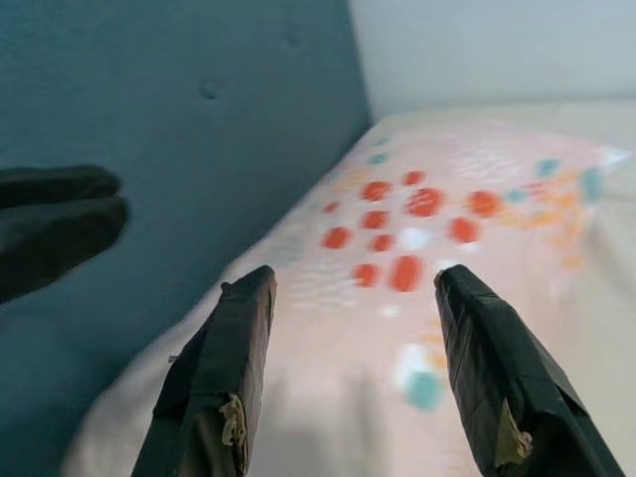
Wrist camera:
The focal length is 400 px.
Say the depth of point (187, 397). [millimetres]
About 64 mm.
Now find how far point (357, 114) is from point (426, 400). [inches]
About 27.3 in.
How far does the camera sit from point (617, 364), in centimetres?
About 36.9 cm.
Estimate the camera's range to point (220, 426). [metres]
About 0.065 m.
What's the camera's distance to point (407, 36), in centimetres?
About 80.5 cm.
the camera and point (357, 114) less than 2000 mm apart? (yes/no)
Yes.
